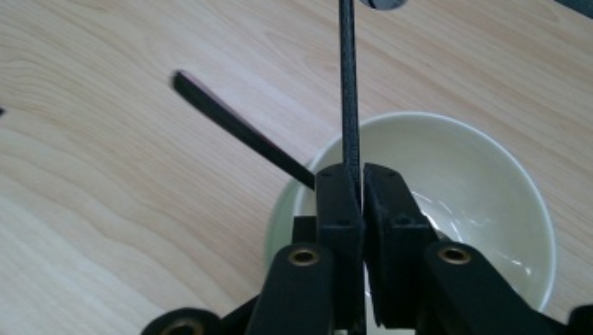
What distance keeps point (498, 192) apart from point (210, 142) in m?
0.18

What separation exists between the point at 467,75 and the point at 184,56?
0.725ft

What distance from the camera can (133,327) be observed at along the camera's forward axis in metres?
0.22

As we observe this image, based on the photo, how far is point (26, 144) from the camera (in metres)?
0.27

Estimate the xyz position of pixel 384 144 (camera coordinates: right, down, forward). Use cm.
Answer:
(4.8, -1.3, 20.1)

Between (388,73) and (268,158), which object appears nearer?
(268,158)

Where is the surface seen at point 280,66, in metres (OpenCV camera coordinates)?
(-0.011, -0.078, 0.290)

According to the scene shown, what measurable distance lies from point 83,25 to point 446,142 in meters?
0.29

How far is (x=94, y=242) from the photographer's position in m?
0.24

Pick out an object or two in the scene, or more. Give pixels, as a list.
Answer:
- single black chopstick (348,63)

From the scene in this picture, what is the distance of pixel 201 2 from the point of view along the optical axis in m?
0.32

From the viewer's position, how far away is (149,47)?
0.30 m

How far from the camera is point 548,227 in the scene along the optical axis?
0.17 m

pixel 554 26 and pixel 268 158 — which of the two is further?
pixel 554 26

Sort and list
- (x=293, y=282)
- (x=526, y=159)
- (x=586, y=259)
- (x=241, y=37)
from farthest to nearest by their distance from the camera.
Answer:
(x=241, y=37)
(x=526, y=159)
(x=586, y=259)
(x=293, y=282)

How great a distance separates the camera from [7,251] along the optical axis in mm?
239

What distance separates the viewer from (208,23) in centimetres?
30.7

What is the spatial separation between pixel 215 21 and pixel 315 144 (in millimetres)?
136
